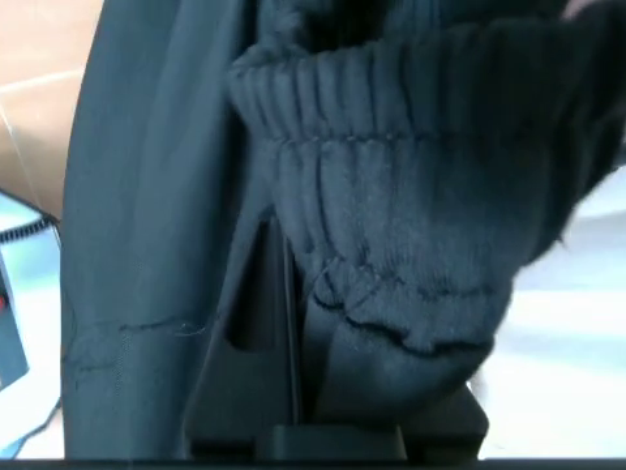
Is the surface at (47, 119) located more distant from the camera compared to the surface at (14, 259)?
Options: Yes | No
Yes
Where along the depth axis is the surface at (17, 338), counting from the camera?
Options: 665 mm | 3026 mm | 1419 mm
665 mm
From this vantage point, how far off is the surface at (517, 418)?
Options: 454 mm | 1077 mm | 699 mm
1077 mm
